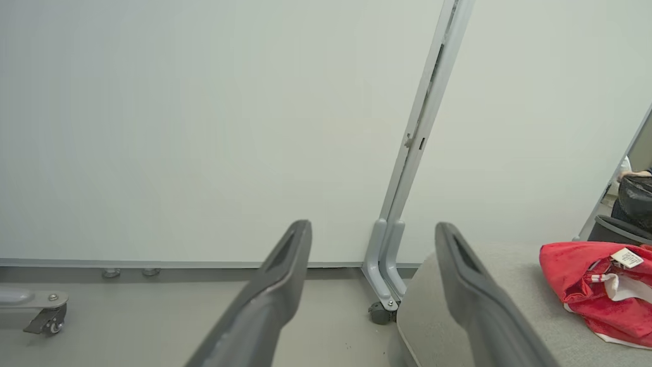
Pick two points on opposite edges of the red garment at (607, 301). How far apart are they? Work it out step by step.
Physical size: about 13.9 cm
Endpoints: (600, 337), (620, 244)
Apparent size = sqrt((620 - 600)^2 + (337 - 244)^2) = 95 px
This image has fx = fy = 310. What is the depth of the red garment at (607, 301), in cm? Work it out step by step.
Depth = focal length * physical size / apparent size = 310 * 13.9 / 95 = 45.4 cm
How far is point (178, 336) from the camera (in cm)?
66.5
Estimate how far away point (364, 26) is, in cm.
68.5
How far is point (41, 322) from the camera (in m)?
0.550
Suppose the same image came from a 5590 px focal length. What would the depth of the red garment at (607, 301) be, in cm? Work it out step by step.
Depth = focal length * physical size / apparent size = 5590 * 13.9 / 95 = 817.9 cm
